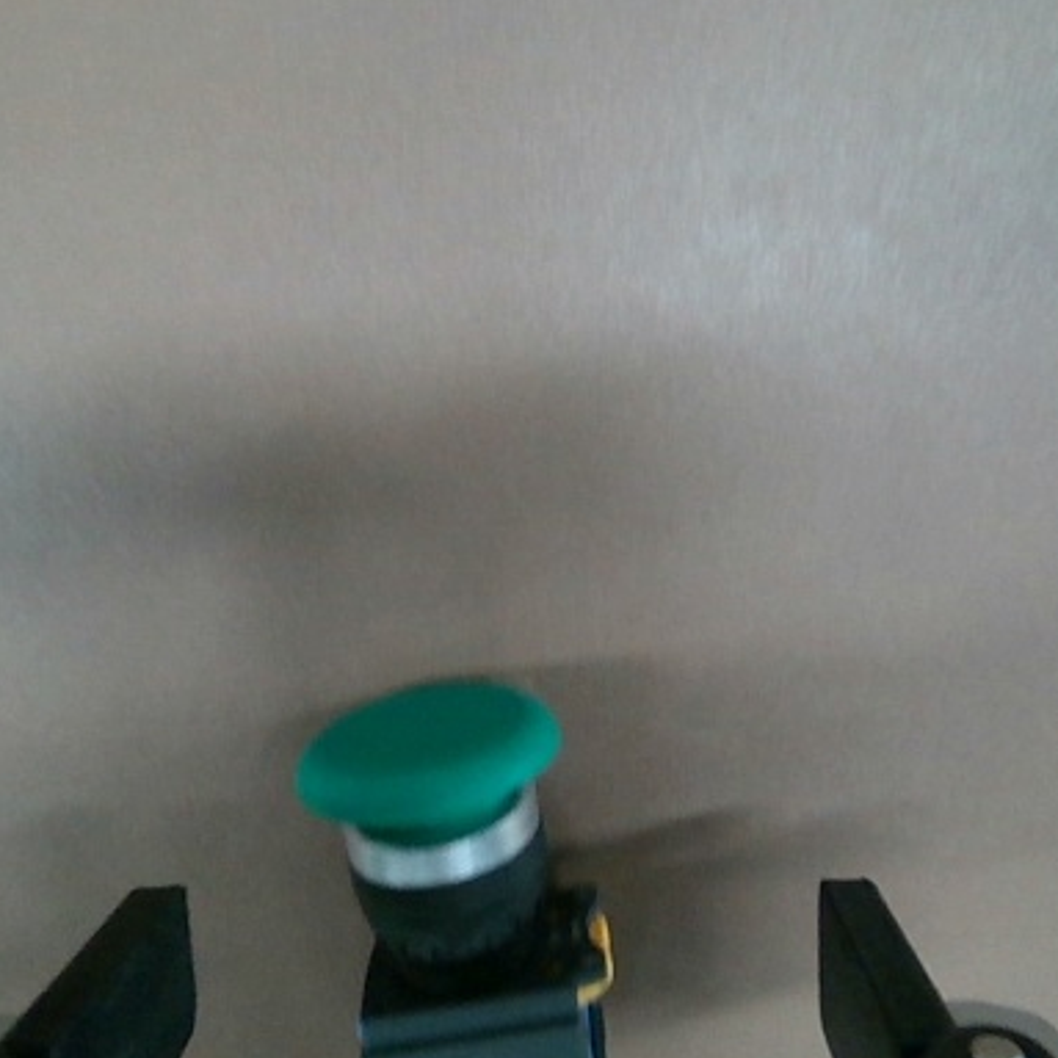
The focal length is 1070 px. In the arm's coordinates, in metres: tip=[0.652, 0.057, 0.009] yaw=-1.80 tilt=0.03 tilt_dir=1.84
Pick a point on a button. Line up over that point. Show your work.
Button: at (454, 907)
Going straight down, the gripper lands at: (505, 901)
Offset right in the picture ~ -0.007 m
Offset up in the picture ~ 0.003 m
Picture right, in the arm's axes = (cos(yaw), sin(yaw)) = (cos(-1.80), sin(-1.80)) = (-0.227, -0.974)
Picture up, in the arm's axes = (-sin(yaw), cos(yaw)) = (0.974, -0.227)
Move = offset right * picture right + offset up * picture up = -0.007 * (-0.227, -0.974) + 0.003 * (0.974, -0.227) = (0.005, 0.006) m
Target = tip + move = (0.652, 0.057) + (0.005, 0.006) = (0.657, 0.063) m
Distance to move = sqrt(0.005**2 + 0.006**2) = 0.008 m
Lined up to begin with (within 0.02 m)? 0.008 < 0.02, so yes
